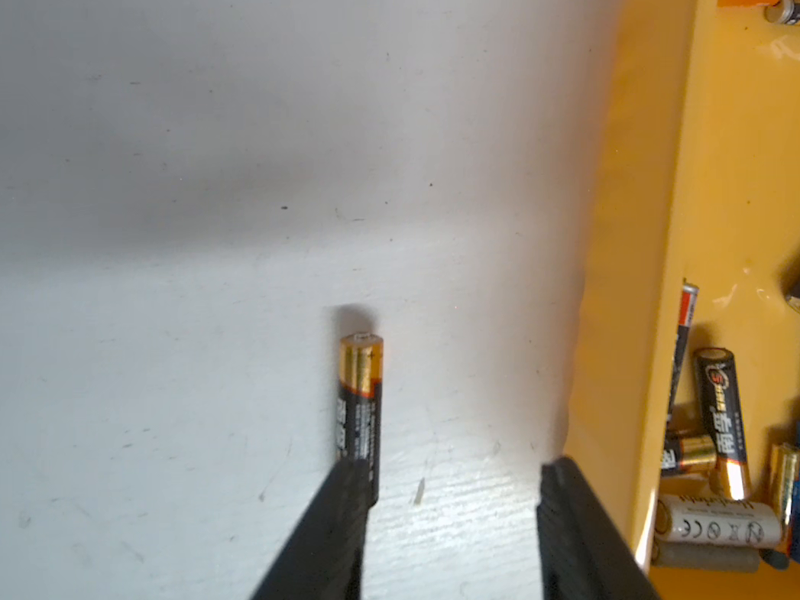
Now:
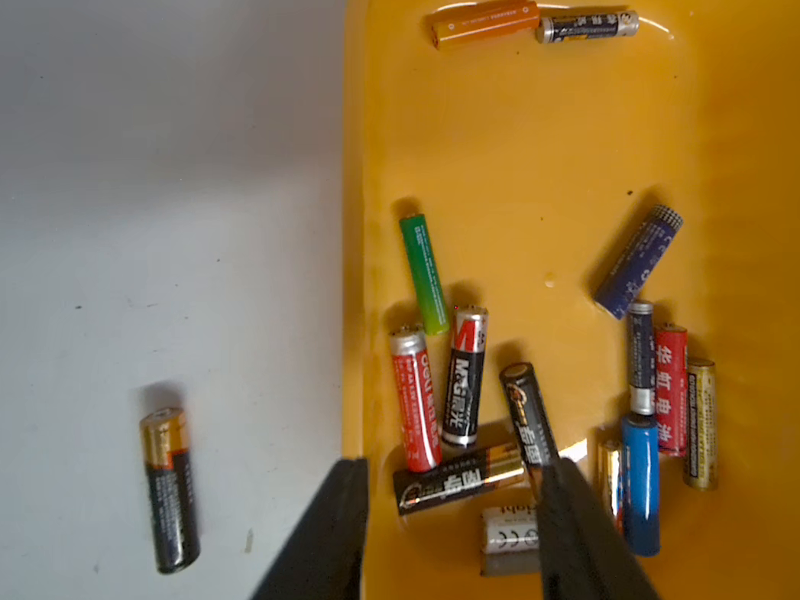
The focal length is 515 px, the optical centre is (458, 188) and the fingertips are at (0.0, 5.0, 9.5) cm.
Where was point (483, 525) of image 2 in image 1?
[664, 510]
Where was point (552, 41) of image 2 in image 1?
[784, 23]
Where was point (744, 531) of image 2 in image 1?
out of view
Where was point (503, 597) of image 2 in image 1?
[674, 588]
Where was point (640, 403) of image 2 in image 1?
out of view
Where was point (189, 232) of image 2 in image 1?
[406, 151]
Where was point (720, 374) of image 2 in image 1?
out of view
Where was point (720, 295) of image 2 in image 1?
out of view
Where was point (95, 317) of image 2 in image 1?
[300, 222]
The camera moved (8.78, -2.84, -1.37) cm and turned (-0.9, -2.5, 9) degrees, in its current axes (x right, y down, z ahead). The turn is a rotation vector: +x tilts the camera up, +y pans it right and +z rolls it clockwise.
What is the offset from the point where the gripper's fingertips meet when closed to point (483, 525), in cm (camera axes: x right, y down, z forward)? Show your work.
Same point in image 1: (664, 510)
Lens distortion: small
Corrected for the turn = (664, 510) rotated by (0.9, 2.5, -9) degrees = (737, 467)
Parallax in x = 737 − 483 = 254 px
Pixels from centre = 737 − 458 = 279 px
Depth = (focal length × move right − pixels from centre × move ahead) ÷ parallax = (515 × 8.78 − 279 × (-1.37)) ÷ 254 = (4521.7 − (-382.23)) ÷ 254 = 4903.93 ÷ 254 = 19.3 cm
Right of the camera ≈ 0.9 cm
Down from the camera ≈ 11.8 cm
Offset = (right, down, depth) − fingertips = (0.9, 11.8, 19.3) − (0.0, 5.0, 9.5) = (0.9, 6.8, 9.8) cm
Is that point where the fingertips would close? no
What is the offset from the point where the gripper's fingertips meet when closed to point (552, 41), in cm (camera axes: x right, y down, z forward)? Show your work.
Same point in image 1: (784, 23)
Lens distortion: small
Corrected for the turn = (784, 23) rotated by (0.9, 2.5, -9) degrees = (786, -43)
Parallax in x = 786 − 552 = 234 px
Pixels from centre = 786 − 458 = 328 px
Depth = (focal length × move right − pixels from centre × move ahead) ÷ parallax = (515 × 8.78 − 328 × (-1.37)) ÷ 234 = (4521.7 − (-449.36)) ÷ 234 = 4971.06 ÷ 234 = 21.2 cm
Right of the camera ≈ 3.9 cm
Down from the camera ≈ -5.7 cm
Offset = (right, down, depth) − fingertips = (3.9, -5.7, 21.2) − (0.0, 5.0, 9.5) = (3.9, -10.7, 11.7) cm
Is that point where the fingertips would close? no
